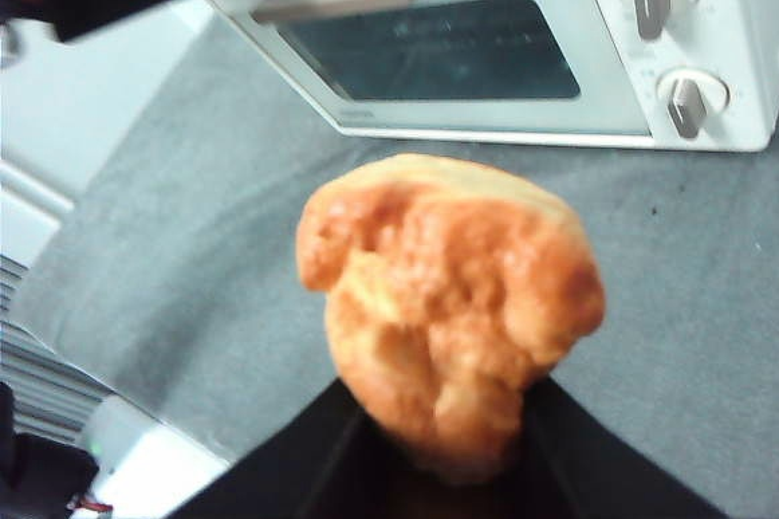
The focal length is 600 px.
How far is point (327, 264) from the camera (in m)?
0.09
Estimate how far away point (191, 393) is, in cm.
51.6
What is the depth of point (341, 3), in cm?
34.4
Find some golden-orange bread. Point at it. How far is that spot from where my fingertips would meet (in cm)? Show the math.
Where the fingertips would meet: pixel (444, 356), depth ≈ 12.3 cm
Golden-orange bread: pixel (457, 272), depth ≈ 8.4 cm
Forward = object depth - fingertip depth = 8.4 - 12.3 = -3.9 cm
Right of the fingertips ≈ 0.2 cm
Down from the fingertips ≈ -2.1 cm
Straight-line distance = √(forward² + right² + down²) = √((-3.9)² + 0.2² + (-2.1)²) = 4.4 cm
